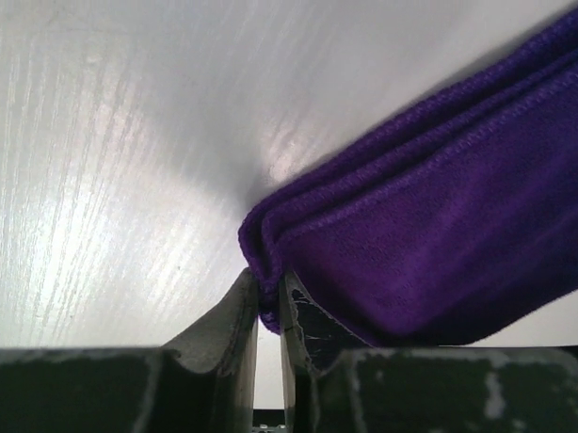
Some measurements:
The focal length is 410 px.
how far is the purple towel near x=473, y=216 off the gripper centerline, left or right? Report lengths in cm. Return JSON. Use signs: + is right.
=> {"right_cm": 8.3}
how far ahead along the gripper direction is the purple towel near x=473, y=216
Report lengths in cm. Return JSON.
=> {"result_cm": 2.5}
